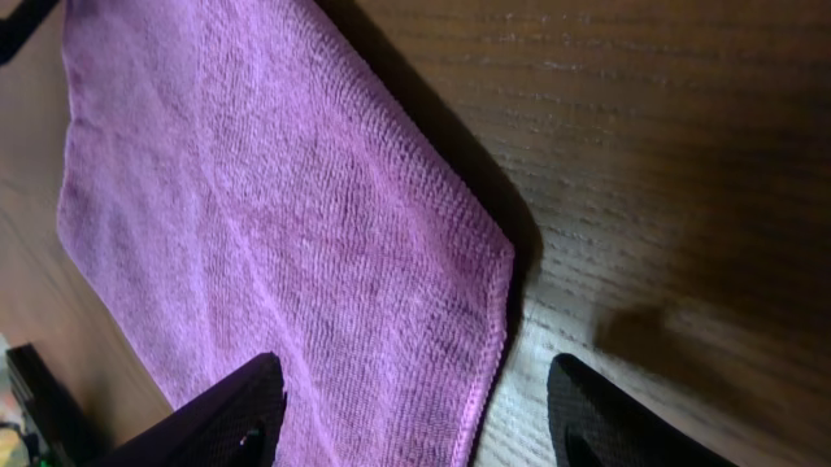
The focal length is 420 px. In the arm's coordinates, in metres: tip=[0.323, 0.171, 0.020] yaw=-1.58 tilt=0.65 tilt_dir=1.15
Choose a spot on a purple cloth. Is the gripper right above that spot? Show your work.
Purple cloth: at (275, 227)
Spot straight below the gripper: (470, 340)
Error right in the image ≈ -0.082 m
Error up in the image ≈ 0.024 m
Image right, in the arm's axes = (cos(yaw), sin(yaw)) = (cos(-1.58), sin(-1.58)) = (-0.009, -1.000)
Image up, in the arm's axes = (-sin(yaw), cos(yaw)) = (1.000, -0.009)
Move = error right · image right + error up · image up = -0.082 · (-0.009, -1.000) + 0.024 · (1.000, -0.009) = (0.025, 0.082) m
New position = tip + move = (0.323, 0.171) + (0.025, 0.082) = (0.348, 0.253) m
Length of the move = √(0.025² + 0.082²) = 0.086 m
Lined up (within 0.02 m)? 0.086 ≥ 0.02, so no
